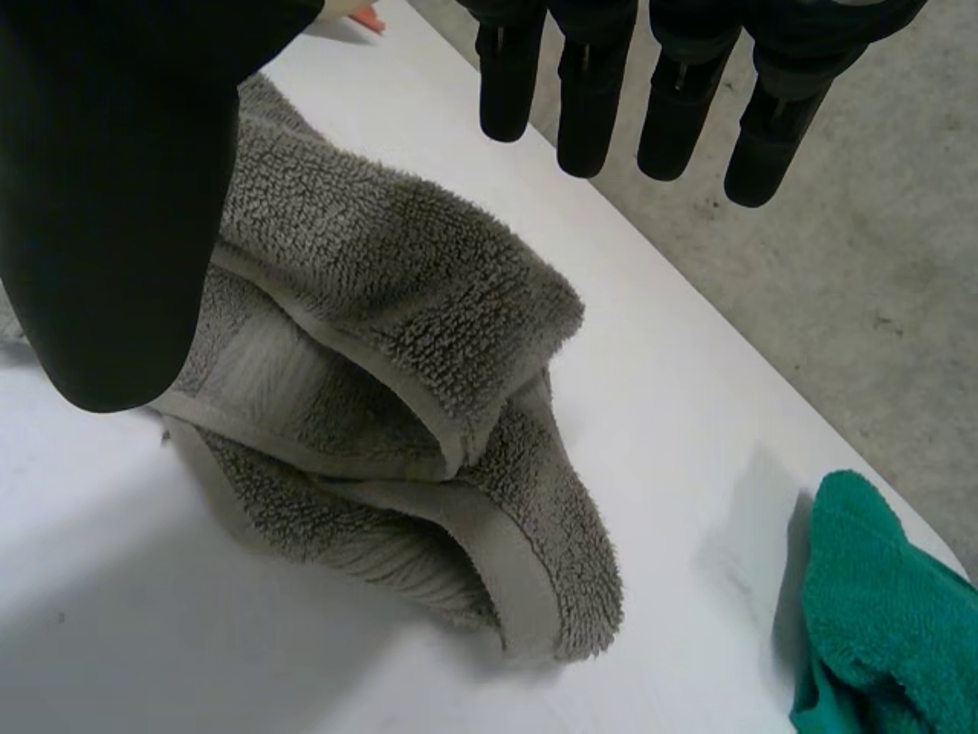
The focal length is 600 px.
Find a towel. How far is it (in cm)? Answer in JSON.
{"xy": [384, 306], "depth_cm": 18.5}
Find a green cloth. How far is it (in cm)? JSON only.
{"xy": [879, 613], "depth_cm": 27.5}
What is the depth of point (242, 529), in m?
0.18
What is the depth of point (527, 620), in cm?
17.4
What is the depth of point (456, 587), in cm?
18.7
